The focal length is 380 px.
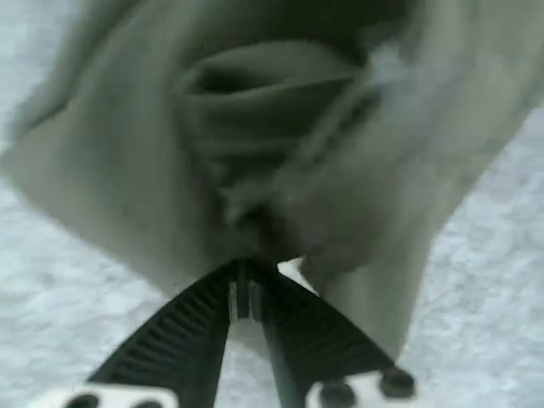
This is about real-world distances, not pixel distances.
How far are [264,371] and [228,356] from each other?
0.75 inches

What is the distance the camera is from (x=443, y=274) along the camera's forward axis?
157 mm

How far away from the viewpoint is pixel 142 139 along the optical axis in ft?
0.395

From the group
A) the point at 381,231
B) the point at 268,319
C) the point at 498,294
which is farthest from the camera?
the point at 498,294

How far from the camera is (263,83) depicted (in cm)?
11.4

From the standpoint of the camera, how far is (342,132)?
121 millimetres

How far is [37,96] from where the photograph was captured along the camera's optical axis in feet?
0.404

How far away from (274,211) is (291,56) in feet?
0.164

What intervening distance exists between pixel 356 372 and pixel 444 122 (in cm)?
8.1

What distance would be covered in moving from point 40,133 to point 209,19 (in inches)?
2.51

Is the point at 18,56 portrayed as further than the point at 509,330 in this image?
No

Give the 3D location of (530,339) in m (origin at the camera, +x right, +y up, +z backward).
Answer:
(0.117, -0.061, -0.173)

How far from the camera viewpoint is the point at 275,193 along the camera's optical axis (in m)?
0.131

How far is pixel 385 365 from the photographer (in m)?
0.083

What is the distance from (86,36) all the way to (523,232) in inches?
6.60

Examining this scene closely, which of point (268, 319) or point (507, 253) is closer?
point (268, 319)

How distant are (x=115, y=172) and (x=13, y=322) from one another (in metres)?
0.094

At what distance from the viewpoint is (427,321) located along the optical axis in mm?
167

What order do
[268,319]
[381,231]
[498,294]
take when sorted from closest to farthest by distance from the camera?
[268,319] < [381,231] < [498,294]

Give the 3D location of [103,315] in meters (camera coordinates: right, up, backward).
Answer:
(-0.070, -0.046, -0.161)

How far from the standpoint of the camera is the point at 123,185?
124 millimetres

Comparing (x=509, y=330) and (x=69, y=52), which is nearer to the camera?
(x=69, y=52)

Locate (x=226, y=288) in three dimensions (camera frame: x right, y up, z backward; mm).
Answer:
(-13, -25, -116)
